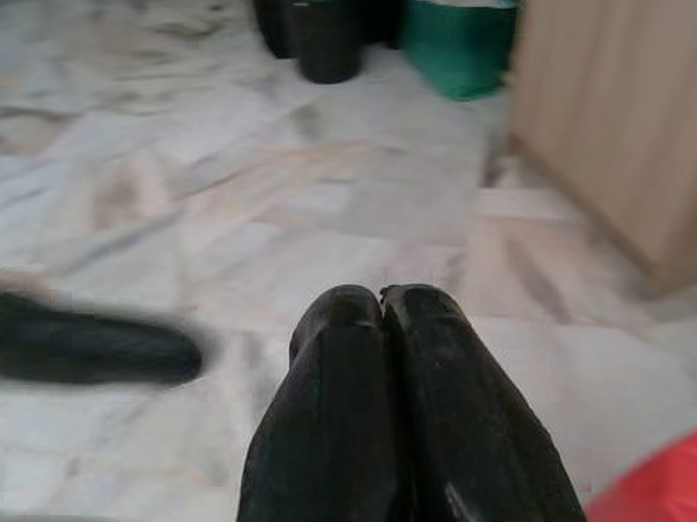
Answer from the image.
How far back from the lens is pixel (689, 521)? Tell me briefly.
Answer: Somewhere near 453 mm.
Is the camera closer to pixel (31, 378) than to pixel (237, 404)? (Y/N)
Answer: Y
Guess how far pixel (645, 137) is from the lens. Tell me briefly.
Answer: Somewhere near 1029 mm.
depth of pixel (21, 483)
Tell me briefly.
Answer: Estimated at 973 mm.
